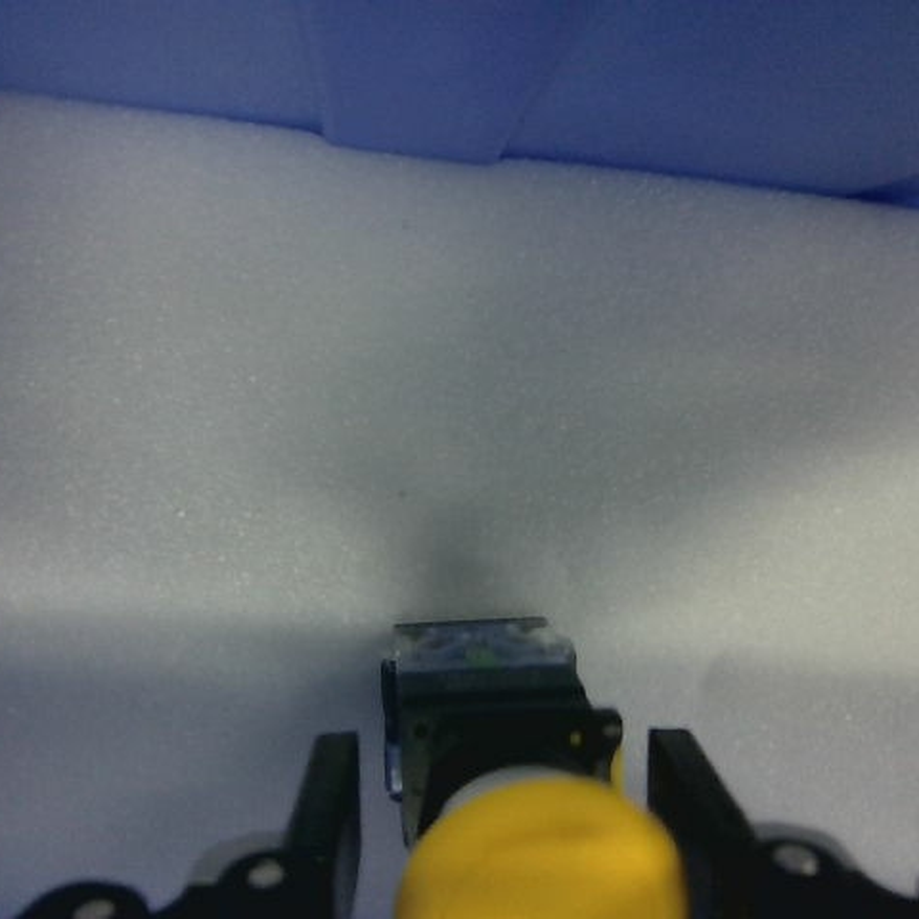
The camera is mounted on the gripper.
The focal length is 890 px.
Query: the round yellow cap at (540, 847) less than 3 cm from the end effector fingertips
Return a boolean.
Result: false
